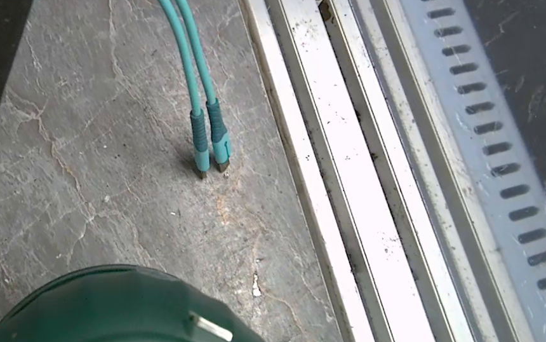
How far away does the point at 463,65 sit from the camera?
0.28 metres

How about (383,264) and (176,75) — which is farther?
(383,264)

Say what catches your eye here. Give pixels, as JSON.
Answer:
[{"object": "small port", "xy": [209, 328]}]

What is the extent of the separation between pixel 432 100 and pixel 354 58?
4.5cm

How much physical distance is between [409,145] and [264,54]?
0.284 ft

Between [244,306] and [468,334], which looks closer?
[244,306]

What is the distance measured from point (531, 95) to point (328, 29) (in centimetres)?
11.6

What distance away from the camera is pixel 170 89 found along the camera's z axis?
20.8 cm

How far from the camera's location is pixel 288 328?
0.668 feet

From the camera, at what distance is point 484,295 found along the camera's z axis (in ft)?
0.81

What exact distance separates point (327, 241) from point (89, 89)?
0.13m

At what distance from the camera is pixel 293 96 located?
0.24 meters

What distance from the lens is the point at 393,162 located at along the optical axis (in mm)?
249

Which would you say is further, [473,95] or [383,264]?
[473,95]

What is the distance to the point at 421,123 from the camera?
0.26 meters

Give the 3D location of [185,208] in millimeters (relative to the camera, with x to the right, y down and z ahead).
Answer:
(-41, 16, 196)

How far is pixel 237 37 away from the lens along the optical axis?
23.1 centimetres

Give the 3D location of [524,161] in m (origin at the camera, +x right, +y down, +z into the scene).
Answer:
(0.124, -0.005, 0.277)
